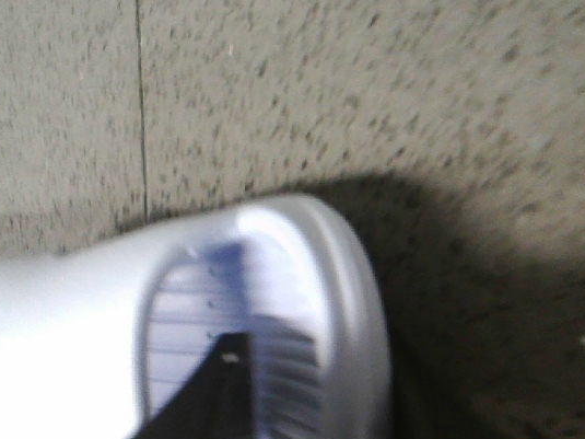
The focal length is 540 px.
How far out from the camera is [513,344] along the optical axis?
0.111m

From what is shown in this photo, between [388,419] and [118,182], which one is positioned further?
[118,182]

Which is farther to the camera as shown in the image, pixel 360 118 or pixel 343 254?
pixel 360 118

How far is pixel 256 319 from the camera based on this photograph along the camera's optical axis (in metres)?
0.113

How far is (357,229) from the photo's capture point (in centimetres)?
13.4

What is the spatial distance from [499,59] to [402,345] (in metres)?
0.063

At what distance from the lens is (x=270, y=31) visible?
0.154 m

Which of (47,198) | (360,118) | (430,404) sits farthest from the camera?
(47,198)

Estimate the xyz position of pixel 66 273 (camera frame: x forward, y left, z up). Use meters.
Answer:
(0.189, 0.079, -0.019)

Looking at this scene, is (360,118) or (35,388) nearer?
(360,118)

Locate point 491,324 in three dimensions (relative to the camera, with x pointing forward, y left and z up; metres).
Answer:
(0.113, -0.042, -0.022)

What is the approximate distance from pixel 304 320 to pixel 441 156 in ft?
0.160

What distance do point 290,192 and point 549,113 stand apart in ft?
0.220

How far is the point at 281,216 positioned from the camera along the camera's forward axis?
0.114 meters

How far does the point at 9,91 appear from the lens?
255 millimetres

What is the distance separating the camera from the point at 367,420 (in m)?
0.095

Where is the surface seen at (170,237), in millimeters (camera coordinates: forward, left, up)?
(161, 37, -5)

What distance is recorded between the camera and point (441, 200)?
12.1cm

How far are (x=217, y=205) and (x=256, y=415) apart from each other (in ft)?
0.252

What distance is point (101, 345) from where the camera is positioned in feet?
0.562

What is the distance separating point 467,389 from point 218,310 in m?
0.063

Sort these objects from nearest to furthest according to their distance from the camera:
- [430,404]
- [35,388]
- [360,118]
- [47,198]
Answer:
[430,404]
[360,118]
[35,388]
[47,198]

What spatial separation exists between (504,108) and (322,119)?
0.047 meters
